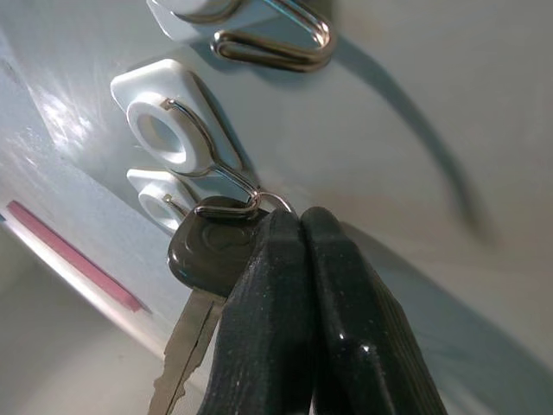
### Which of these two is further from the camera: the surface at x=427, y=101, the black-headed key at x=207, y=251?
The black-headed key at x=207, y=251, I'd say.

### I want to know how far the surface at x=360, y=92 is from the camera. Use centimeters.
Close to 7.4 centimeters.

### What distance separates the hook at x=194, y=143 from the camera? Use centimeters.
Around 11.0 centimeters.

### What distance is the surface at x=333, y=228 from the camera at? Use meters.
The surface at x=333, y=228 sits about 0.083 meters away.

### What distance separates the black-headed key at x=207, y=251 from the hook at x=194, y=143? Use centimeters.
It comes to 3.4 centimeters.

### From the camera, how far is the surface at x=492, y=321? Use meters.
About 0.101 meters.

